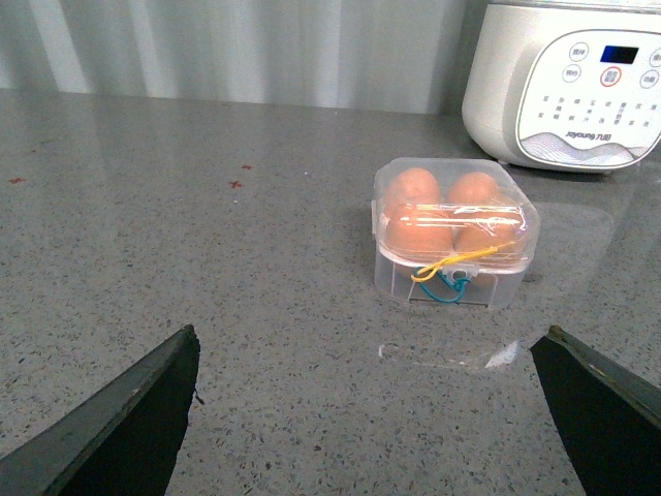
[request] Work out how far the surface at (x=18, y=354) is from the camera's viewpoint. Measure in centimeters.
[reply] I'd estimate 21.8 cm.
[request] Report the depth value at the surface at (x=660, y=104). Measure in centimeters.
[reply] Somewhere near 41.1 cm.
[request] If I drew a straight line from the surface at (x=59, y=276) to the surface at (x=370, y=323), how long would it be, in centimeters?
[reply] About 21.0 cm apart.
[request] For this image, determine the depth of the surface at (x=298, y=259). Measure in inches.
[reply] Roughly 12.0 in.
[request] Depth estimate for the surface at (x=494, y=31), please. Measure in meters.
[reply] Somewhere near 0.462 m.
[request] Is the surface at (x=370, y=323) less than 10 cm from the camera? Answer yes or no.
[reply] no
